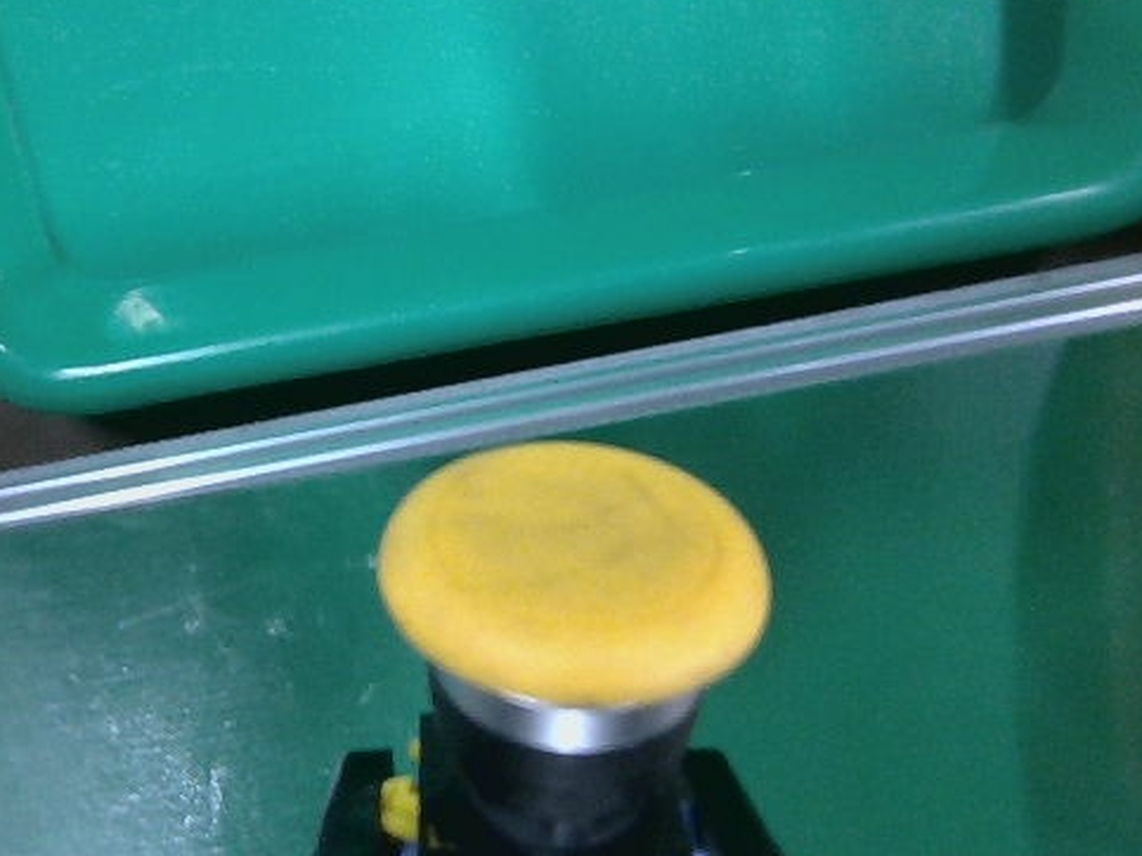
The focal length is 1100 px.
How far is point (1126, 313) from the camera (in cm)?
16.8
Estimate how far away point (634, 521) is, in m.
0.13
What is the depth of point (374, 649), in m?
0.18
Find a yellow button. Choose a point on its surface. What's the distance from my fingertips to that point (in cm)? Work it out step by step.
Where the fingertips would meet: pixel (530, 817), depth ~ 16.0 cm
Yellow button: pixel (563, 573), depth ~ 12.2 cm
Forward = object depth - fingertip depth = 12.2 - 16.0 = -3.8 cm
Right of the fingertips ~ 0.1 cm
Down from the fingertips ~ -4.1 cm
Total distance = sqrt(forward**2 + right**2 + down**2) = sqrt((-3.8)**2 + 0.1**2 + (-4.1)**2) = 5.6 cm
